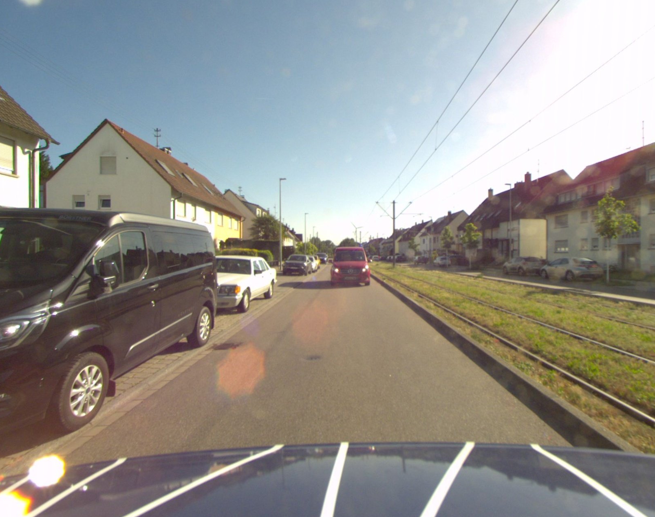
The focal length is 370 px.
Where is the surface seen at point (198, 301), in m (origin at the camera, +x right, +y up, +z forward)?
(-2.06, -0.69, 6.05)

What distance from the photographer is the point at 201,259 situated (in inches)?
248

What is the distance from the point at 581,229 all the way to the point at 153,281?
40.3 metres

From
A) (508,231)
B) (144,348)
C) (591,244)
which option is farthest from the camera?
(508,231)

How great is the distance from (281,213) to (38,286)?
3219 cm

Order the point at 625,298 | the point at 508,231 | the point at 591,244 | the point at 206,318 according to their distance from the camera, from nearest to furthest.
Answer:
the point at 206,318 < the point at 625,298 < the point at 591,244 < the point at 508,231

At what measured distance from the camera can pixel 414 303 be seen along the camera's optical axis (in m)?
12.2

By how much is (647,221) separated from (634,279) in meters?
8.76

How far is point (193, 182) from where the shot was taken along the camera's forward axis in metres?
33.3

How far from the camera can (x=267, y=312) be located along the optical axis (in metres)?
10.8

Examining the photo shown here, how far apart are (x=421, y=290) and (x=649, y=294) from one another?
9.76m

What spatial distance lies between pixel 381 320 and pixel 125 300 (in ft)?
20.8

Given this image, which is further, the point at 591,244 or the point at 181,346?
the point at 591,244

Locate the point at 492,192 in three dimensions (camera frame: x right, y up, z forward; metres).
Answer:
(29.43, 11.78, 64.49)

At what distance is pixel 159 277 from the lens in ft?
15.9

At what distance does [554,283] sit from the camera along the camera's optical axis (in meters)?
20.9

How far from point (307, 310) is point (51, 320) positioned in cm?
806

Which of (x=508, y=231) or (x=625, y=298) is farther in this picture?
(x=508, y=231)

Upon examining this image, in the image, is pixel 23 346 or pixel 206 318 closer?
pixel 23 346

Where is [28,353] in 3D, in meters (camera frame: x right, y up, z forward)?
(-2.26, -0.72, 2.93)

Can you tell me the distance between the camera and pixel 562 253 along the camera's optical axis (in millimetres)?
37726

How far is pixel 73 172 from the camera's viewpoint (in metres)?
26.7

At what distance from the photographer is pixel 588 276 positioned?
20.3m
